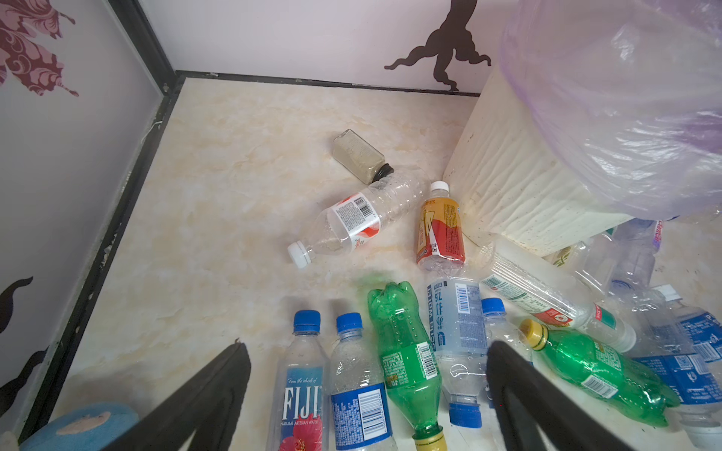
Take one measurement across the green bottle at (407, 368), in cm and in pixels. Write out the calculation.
True span ~ 5.5 cm
Endpoints: (384, 374), (436, 362)
Span in pixels = sqrt((436 - 384)**2 + (374 - 362)**2) = 53 px
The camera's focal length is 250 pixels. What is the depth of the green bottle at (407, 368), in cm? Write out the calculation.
Distance from the camera = focal length * true span / span in pixels = 250 * 5.5 / 53 = 25.9 cm
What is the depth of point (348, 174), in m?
0.433
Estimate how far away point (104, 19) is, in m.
0.386
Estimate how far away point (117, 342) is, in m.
0.280
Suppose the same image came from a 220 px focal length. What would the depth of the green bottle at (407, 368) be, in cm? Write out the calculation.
Distance from the camera = focal length * true span / span in pixels = 220 * 5.5 / 53 = 22.8 cm
